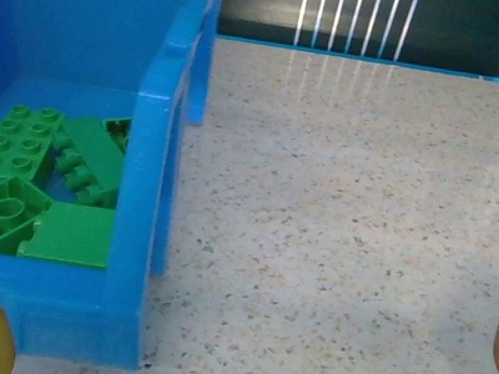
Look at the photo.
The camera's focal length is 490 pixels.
How far to go forward till I'm level with the green brick @ (72, 233)? No need to be exact. Approximately 9 centimeters
Is the green brick @ (72, 233) positioned to the left or right of the gripper in this frame? Left
